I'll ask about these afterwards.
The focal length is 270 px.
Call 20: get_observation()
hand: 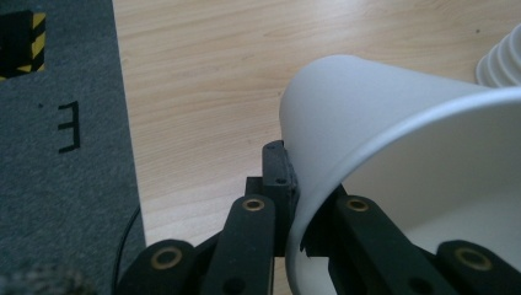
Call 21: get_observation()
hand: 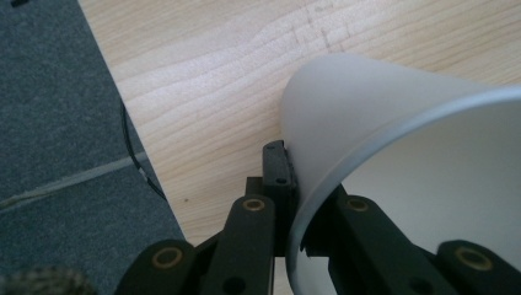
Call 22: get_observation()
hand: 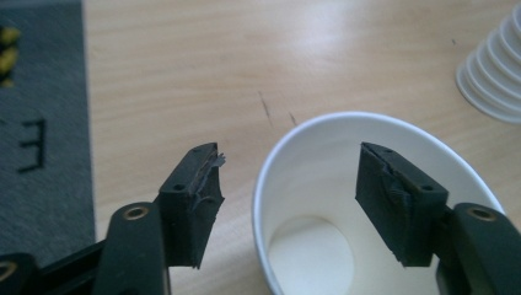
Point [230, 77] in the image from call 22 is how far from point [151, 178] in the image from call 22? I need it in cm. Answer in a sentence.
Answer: Point [230, 77] in the image from call 22 lies at a distance from point [151, 178] in the image from call 22 of about 12.2 cm.
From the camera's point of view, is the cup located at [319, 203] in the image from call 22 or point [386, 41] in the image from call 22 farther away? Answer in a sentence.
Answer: Of point [386, 41] in the image from call 22 and the cup located at [319, 203] in the image from call 22, the camera is farther from point [386, 41] in the image from call 22.
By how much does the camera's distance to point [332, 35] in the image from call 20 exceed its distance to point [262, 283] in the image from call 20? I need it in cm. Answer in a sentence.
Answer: Along the optical axis, point [332, 35] in the image from call 20 lies beyond point [262, 283] in the image from call 20 by 25.8 cm.
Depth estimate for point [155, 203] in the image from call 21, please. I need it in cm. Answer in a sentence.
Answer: Point [155, 203] in the image from call 21 lies at roughly 84.1 cm from the camera.
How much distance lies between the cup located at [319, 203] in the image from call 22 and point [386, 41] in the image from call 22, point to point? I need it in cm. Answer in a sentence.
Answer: Measured in 3D, the distance from the cup located at [319, 203] in the image from call 22 to point [386, 41] in the image from call 22 is 23.0 cm.
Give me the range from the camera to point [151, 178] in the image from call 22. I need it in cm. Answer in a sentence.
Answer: Point [151, 178] in the image from call 22 appears at a camera distance of 20.4 cm.
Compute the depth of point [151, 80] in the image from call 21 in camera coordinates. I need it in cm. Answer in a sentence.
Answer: From where the picture was taken, point [151, 80] in the image from call 21 is about 18.4 cm away.
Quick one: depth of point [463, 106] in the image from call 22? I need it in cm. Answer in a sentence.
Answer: The camera is separated from point [463, 106] in the image from call 22 by 26.9 cm.
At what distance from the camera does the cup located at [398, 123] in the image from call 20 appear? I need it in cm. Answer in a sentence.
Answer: The distance from the camera to the cup located at [398, 123] in the image from call 20 is 6.2 cm.
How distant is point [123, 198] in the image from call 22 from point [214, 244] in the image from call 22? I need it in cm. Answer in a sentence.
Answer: A string stretched from point [214, 244] in the image from call 22 to point [123, 198] in the image from call 22 would measure 7.6 cm.
